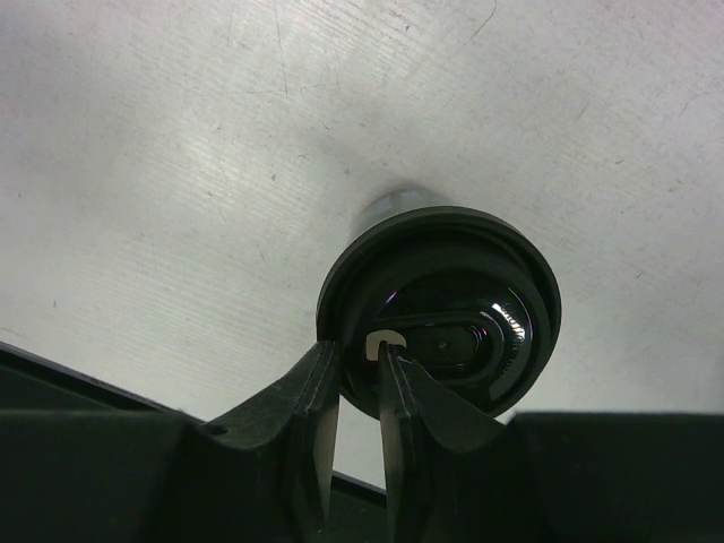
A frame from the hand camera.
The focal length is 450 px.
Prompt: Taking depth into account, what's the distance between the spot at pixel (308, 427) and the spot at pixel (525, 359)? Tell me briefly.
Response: About 10.5 centimetres.

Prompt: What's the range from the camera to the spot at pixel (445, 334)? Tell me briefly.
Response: 15.1 centimetres from the camera.

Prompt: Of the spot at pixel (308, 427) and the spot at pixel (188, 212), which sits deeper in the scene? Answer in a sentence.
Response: The spot at pixel (188, 212) lies farther out.

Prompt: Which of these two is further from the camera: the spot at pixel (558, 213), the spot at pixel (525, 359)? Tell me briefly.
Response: The spot at pixel (558, 213), I'd say.

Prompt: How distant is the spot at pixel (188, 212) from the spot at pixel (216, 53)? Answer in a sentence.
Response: That's roughly 8.3 centimetres.

